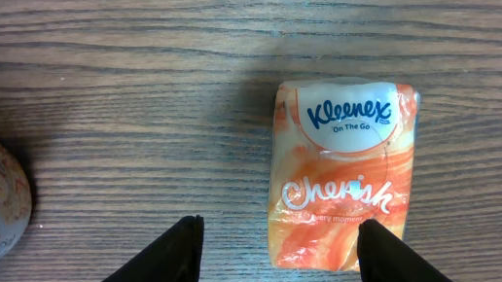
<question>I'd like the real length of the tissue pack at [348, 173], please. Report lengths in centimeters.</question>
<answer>approx. 7.5 centimeters</answer>
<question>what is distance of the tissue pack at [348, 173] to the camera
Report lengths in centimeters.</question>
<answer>approx. 11.6 centimeters</answer>
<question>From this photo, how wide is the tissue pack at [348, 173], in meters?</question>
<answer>approx. 0.052 meters</answer>
